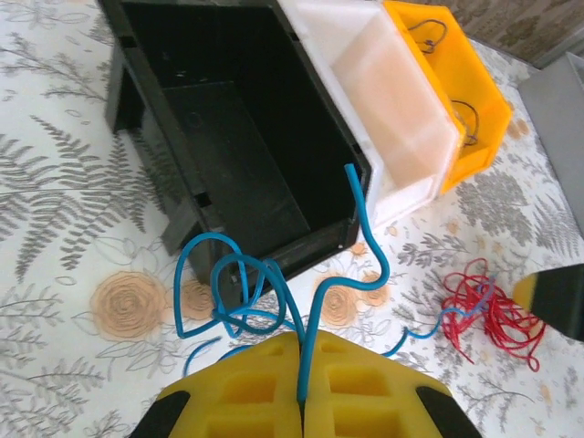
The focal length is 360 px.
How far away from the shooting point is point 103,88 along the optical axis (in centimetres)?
24.5

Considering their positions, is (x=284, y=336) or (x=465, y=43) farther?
(x=465, y=43)

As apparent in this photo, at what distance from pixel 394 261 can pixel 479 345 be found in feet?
0.397

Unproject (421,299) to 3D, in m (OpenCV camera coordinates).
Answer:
(0.115, 0.073, 0.322)

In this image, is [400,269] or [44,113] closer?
[44,113]

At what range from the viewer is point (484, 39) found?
2.130 feet

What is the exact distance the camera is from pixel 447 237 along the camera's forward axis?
0.372 meters

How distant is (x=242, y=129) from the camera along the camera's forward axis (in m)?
0.287

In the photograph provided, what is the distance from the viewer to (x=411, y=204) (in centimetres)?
30.8

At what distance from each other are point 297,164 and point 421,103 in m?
0.130

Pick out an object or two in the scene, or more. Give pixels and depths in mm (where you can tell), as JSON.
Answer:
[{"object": "tabletop", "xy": [55, 210], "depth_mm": 205}, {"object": "blue cable", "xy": [373, 245]}, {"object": "black bin", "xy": [229, 119], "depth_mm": 284}]

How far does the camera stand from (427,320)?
0.317 m

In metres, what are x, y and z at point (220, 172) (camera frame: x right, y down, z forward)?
(-0.055, -0.034, 0.263)

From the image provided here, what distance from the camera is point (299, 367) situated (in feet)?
0.230

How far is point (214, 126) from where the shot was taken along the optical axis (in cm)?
27.5

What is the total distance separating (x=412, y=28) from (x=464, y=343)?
12.54 inches

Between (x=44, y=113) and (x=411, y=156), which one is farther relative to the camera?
(x=411, y=156)

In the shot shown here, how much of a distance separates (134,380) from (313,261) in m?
0.126
